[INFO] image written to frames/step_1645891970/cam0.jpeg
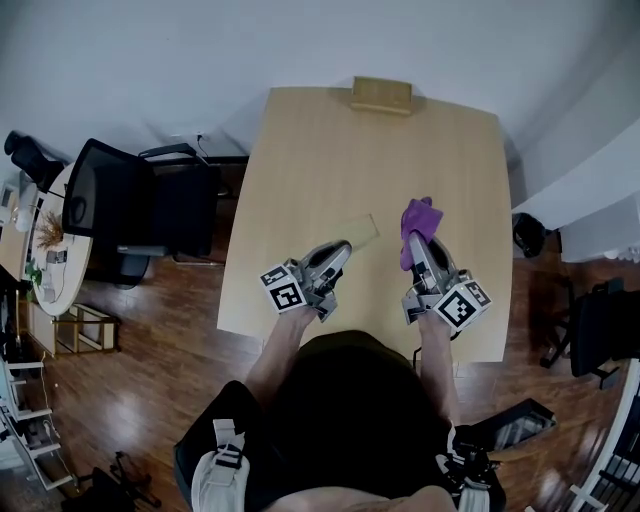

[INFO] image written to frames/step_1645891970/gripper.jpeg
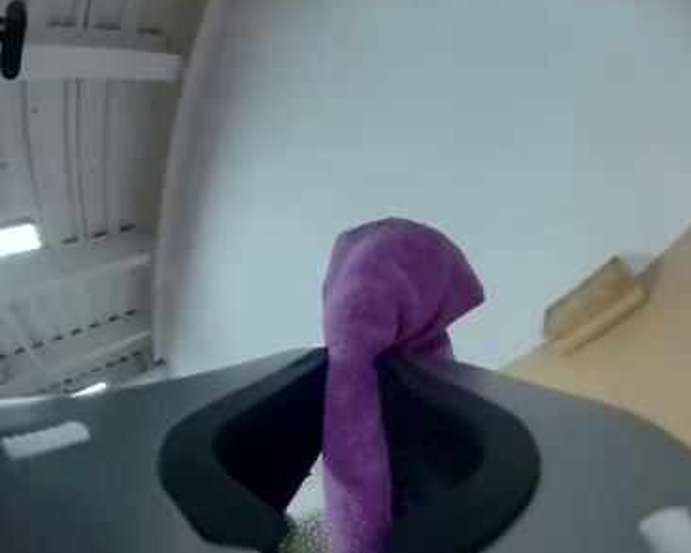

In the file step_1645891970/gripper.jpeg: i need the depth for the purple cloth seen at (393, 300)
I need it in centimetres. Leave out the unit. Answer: 10.5
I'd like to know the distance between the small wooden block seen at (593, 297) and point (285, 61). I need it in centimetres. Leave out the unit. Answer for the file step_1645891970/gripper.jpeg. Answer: 111.1
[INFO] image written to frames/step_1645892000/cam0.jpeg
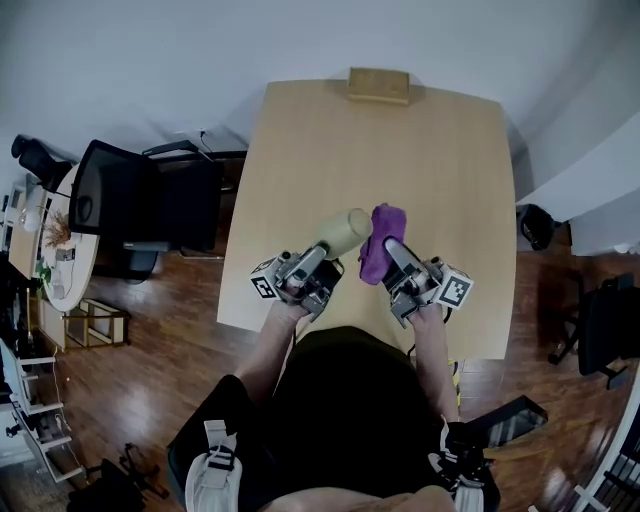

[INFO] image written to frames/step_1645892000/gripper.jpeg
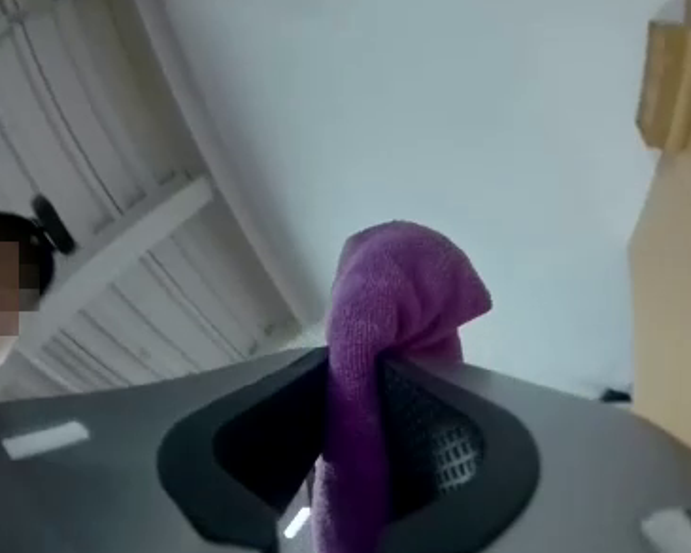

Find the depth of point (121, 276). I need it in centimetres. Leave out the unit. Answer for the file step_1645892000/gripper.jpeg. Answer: 140.6
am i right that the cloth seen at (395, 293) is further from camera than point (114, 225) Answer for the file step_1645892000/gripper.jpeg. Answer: No.
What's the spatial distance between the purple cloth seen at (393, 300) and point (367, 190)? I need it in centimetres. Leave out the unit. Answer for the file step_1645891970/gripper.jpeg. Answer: 75.0
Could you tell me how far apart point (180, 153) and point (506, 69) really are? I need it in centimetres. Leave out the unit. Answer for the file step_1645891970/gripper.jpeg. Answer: 153.2
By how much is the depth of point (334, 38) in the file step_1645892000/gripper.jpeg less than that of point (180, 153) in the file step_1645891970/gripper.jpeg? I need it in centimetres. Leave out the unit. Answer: 72.7
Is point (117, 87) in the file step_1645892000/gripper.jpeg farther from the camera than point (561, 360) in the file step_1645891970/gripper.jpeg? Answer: Yes.
